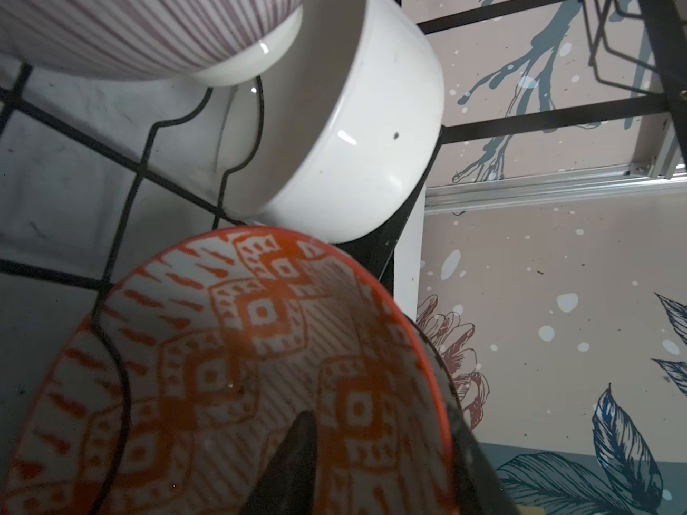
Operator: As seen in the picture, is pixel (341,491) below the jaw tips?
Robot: Yes
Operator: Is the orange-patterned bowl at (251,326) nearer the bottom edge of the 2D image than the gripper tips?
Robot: No
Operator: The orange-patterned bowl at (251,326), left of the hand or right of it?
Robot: left
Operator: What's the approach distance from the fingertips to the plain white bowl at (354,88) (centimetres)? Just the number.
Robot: 5.2
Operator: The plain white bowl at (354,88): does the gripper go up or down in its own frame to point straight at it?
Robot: up
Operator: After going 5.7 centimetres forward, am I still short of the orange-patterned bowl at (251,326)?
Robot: No
